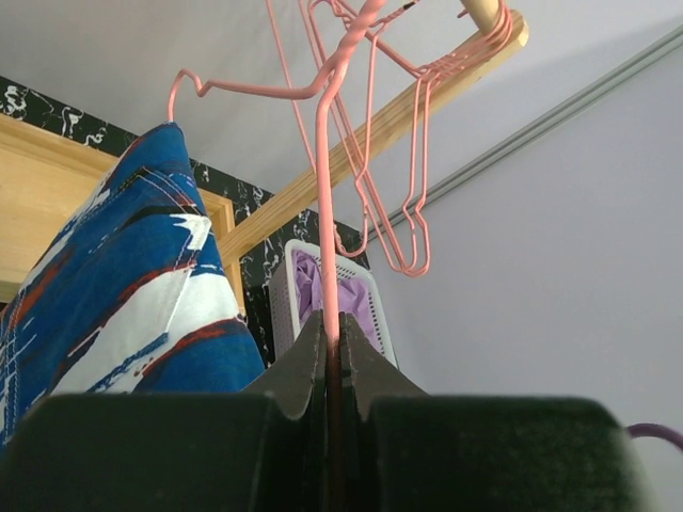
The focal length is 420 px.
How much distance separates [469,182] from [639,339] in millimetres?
510

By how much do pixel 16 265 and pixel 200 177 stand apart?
0.38 meters

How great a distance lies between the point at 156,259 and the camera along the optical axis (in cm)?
20.6

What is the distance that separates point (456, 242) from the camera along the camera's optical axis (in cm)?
104.6

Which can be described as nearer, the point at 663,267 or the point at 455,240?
the point at 663,267

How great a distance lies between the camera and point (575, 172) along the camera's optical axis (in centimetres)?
90.2

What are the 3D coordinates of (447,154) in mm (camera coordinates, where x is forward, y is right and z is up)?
(1005, 253, 256)

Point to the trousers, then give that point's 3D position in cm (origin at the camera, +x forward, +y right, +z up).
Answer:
[117,288], at (20.3, -11.1, -1.4)

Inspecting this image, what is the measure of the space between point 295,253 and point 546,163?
61.9 cm

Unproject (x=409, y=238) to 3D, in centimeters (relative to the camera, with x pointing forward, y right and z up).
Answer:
(114.0, 18.1, 5.9)

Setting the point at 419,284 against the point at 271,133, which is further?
the point at 419,284

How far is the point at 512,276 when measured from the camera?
93.9 centimetres

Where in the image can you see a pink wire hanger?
(324, 212)

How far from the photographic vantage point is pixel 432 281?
1.06 metres

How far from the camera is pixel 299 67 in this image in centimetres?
69.8

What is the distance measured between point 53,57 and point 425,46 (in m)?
0.58

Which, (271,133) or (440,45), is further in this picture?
(271,133)

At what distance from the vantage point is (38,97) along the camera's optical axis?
0.64 meters

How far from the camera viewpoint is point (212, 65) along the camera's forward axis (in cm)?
66.3
